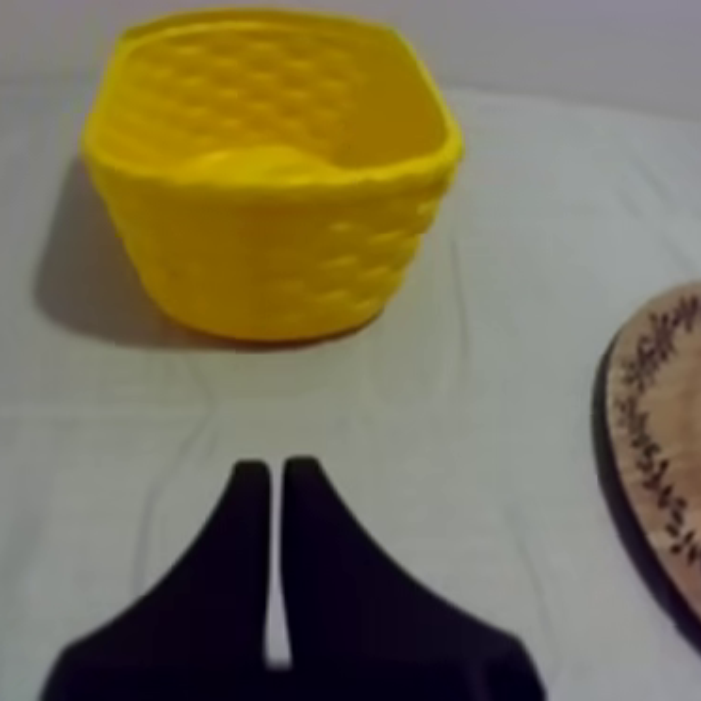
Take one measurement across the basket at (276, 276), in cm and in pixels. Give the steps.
Actual size ≈ 17.7 cm
Edge pixels: (89, 176), (453, 176)
Size in pixels = 453 − 89 = 364 px
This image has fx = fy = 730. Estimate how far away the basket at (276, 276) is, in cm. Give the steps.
Depth = focal length × actual size / size in pixels = 730 × 17.7 / 364 = 35.5 cm
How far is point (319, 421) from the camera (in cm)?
36.5
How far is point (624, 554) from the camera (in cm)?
30.3
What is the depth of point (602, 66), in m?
0.633
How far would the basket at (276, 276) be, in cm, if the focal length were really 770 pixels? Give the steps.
Depth = focal length × actual size / size in pixels = 770 × 17.7 / 364 = 37.4 cm
